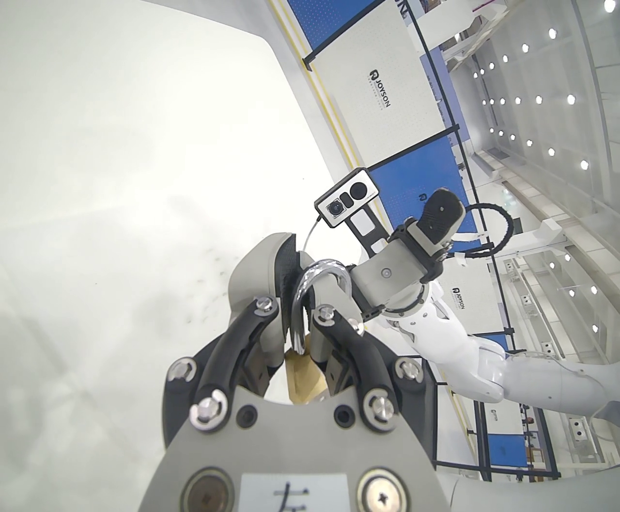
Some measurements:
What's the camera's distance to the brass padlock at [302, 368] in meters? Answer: 0.12
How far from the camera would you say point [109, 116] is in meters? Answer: 0.21
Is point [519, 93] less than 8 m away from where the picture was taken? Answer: yes
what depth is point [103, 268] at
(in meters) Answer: 0.18
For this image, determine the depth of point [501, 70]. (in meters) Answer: 4.57
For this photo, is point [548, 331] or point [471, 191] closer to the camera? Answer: point [471, 191]
